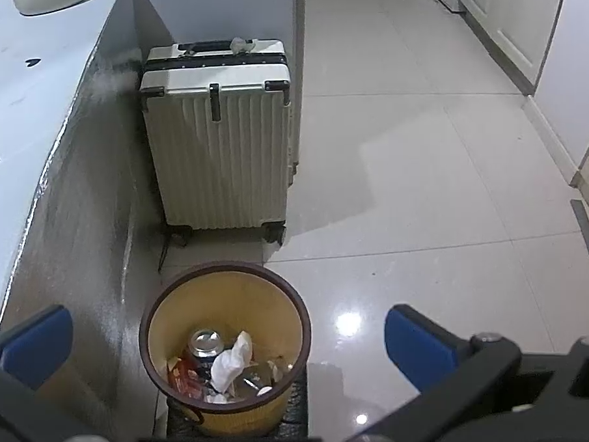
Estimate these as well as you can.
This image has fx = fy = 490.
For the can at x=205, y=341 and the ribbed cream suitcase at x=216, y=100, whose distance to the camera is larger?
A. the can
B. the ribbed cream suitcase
B
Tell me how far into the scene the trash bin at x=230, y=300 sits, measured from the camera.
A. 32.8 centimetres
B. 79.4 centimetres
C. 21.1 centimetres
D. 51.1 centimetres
B
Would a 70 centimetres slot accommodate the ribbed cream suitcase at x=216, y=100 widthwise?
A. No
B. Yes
B
